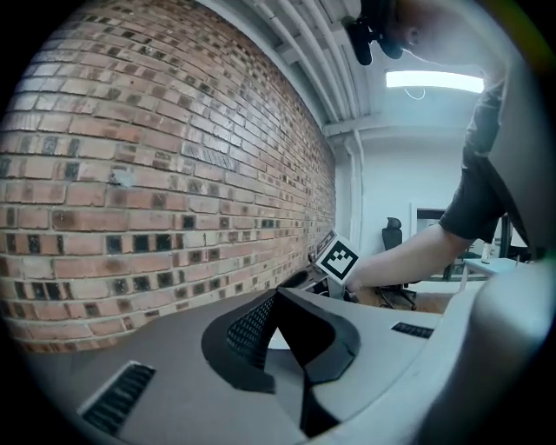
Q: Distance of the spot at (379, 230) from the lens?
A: about 1.78 m
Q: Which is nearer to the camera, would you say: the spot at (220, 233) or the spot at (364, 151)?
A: the spot at (220, 233)
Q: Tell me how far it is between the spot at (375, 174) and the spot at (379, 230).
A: about 0.92 m
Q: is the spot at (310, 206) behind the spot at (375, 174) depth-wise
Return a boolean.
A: false
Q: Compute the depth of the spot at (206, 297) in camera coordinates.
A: about 0.43 m
